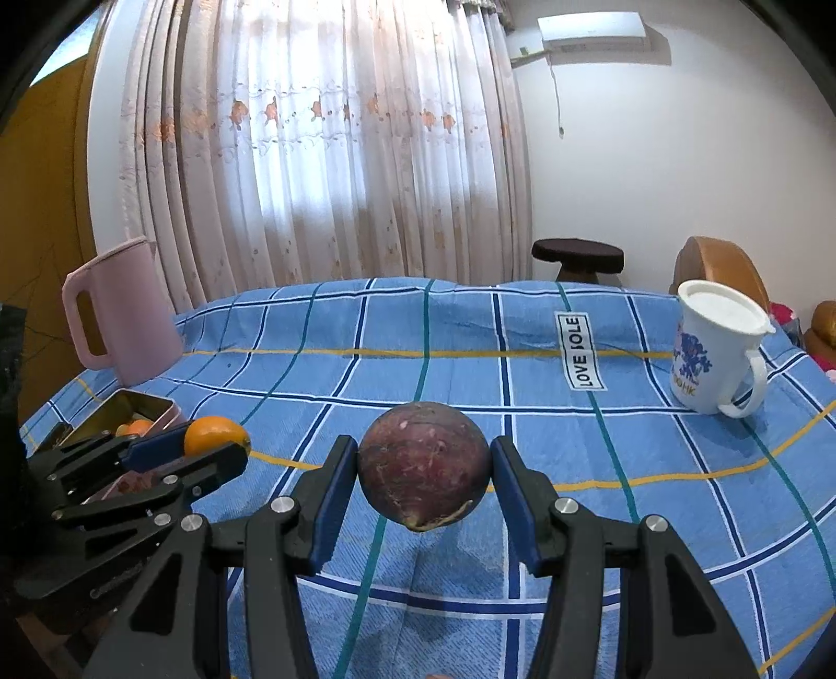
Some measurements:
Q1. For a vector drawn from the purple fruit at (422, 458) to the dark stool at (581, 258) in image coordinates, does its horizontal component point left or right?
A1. right

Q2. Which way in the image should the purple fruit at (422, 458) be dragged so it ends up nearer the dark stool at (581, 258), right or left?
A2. right

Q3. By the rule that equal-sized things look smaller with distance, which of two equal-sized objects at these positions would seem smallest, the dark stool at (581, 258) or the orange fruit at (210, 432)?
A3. the dark stool

